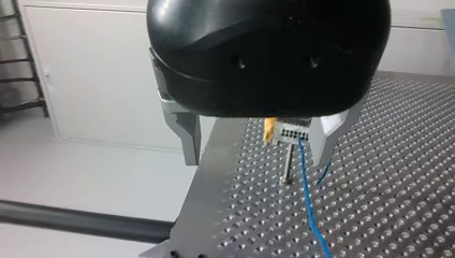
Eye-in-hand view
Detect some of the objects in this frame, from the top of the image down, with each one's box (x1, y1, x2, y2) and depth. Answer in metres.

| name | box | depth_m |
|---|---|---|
| white cabinet | [23, 5, 181, 150] | 1.592 |
| metal post | [281, 144, 294, 185] | 0.467 |

